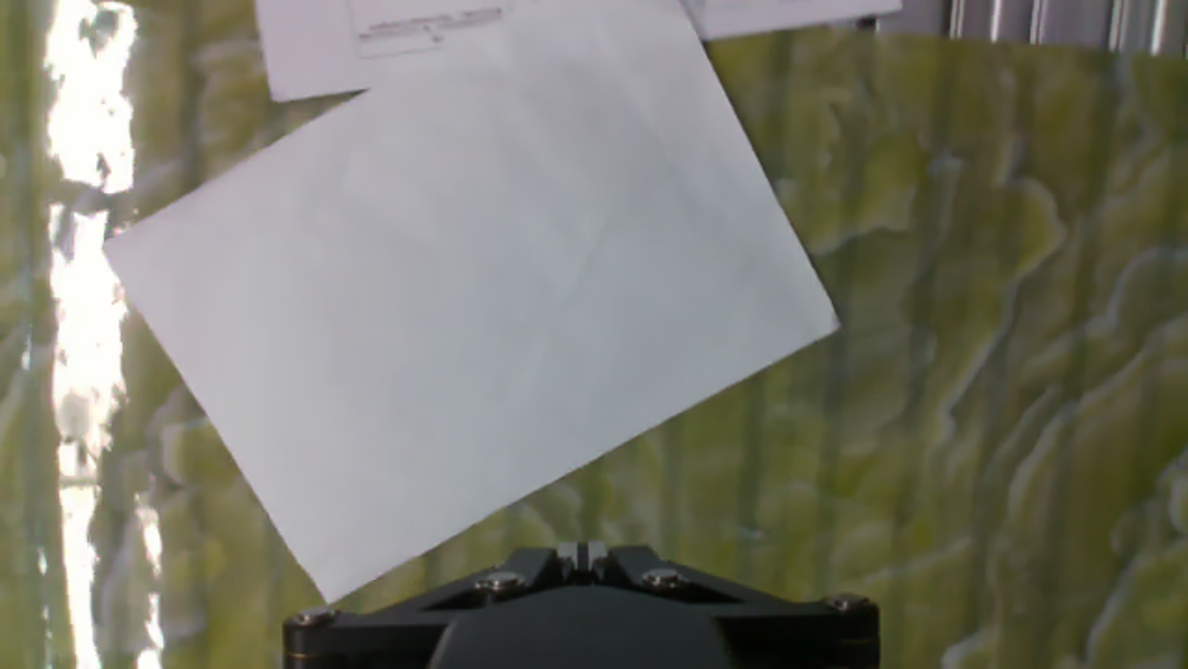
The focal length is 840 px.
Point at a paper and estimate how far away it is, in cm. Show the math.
Pixel: (492, 270)
Edge pixels: (210, 413), (740, 128)
Size in the image = √((740 - 210)² + (413 - 128)²) = 602 px
Real size ≈ 29.4 cm
Depth = focal length × real size / size in the image = 840 × 29.4 / 602 = 41.0 cm
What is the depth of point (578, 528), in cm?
42.6
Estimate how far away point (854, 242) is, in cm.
41.2
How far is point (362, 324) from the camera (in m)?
0.411
